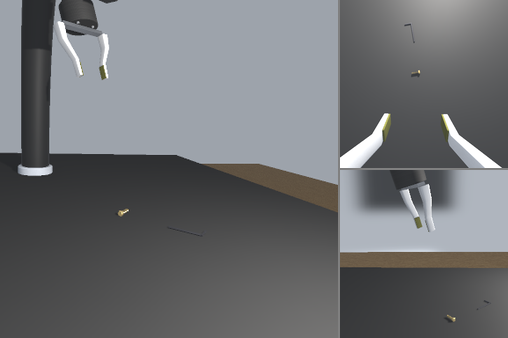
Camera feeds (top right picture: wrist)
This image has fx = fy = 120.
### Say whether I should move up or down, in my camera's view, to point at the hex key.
up

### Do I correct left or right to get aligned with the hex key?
left

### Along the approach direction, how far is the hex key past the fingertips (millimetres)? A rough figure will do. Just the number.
306

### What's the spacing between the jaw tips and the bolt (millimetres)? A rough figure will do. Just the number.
256

